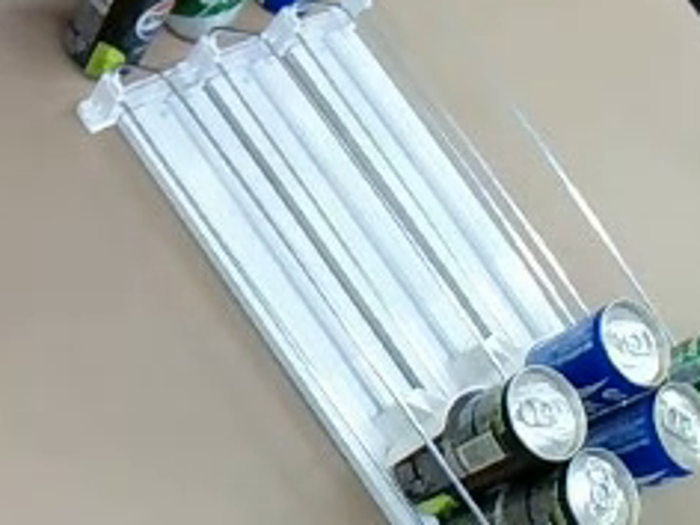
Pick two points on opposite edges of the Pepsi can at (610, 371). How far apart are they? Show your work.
Real size ~ 5.0 cm
Edge pixels: (582, 322), (628, 402)
Size in pixels = sqrt((628 - 582)**2 + (402 - 322)**2) = 92 px
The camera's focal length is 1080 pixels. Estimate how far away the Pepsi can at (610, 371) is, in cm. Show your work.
Depth = focal length * real size / size in pixels = 1080 * 5.0 / 92 = 58.7 cm
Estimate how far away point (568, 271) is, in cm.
77.4
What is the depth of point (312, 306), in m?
0.645
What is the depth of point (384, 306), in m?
0.671
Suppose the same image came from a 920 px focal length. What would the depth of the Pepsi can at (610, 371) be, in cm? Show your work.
Depth = focal length * real size / size in pixels = 920 * 5.0 / 92 = 50.0 cm
